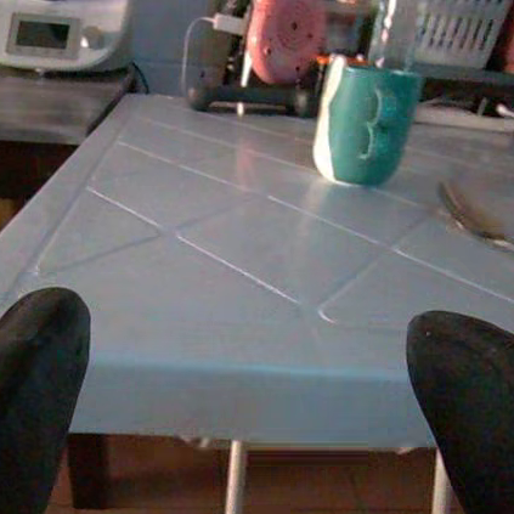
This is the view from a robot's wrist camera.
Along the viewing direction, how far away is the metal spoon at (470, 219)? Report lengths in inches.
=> Around 13.4 inches.
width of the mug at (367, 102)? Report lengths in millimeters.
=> I'd estimate 75 millimeters.
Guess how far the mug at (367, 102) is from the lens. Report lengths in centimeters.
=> Roughly 37.6 centimeters.
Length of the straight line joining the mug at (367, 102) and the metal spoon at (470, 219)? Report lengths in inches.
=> Roughly 4.7 inches in a straight line.
